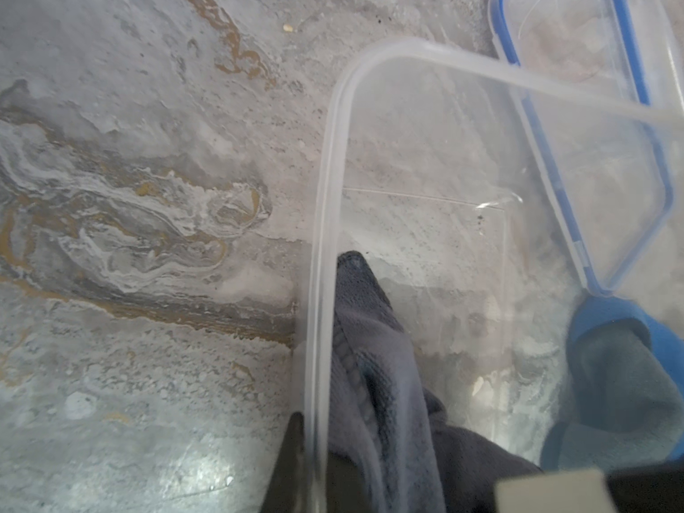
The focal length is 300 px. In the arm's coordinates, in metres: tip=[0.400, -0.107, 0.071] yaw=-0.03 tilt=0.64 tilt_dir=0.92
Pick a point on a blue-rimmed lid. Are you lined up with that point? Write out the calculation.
Blue-rimmed lid: at (562, 23)
Where the gripper would land if lowered straight down: (276, 369)
Error right in the picture ≈ 0.218 m
Error up in the picture ≈ 0.219 m
Picture right, in the arm's axes = (cos(yaw), sin(yaw)) = (cos(-0.03), sin(-0.03)) = (1.000, -0.030)
Picture up, in the arm's axes = (-sin(yaw), cos(yaw)) = (0.030, 1.000)
Move = error right * picture right + error up * picture up = 0.218 * (1.000, -0.030) + 0.219 * (0.030, 1.000) = (0.225, 0.212) m
Goal = tip + move = (0.400, -0.107) + (0.225, 0.212) = (0.625, 0.105) m
Length of the move = sqrt(0.225^2 + 0.212^2) = 0.309 m
Lined up (within 0.02 m)? 0.309 >= 0.02, so no
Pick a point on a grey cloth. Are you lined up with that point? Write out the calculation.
Grey cloth: at (628, 430)
Where the gripper would land if lowered straight down: (276, 369)
Error right in the picture ≈ 0.236 m
Error up in the picture ≈ -0.058 m
Picture right, in the arm's axes = (cos(yaw), sin(yaw)) = (cos(-0.03), sin(-0.03)) = (1.000, -0.030)
Picture up, in the arm's axes = (-sin(yaw), cos(yaw)) = (0.030, 1.000)
Move = error right * picture right + error up * picture up = 0.236 * (1.000, -0.030) + (-0.058) * (0.030, 1.000) = (0.234, -0.065) m
Goal = tip + move = (0.400, -0.107) + (0.234, -0.065) = (0.634, -0.172) m
Length of the move = sqrt(0.234^2 + (-0.065)^2) = 0.243 m
Lined up (within 0.02 m)? 0.243 >= 0.02, so no
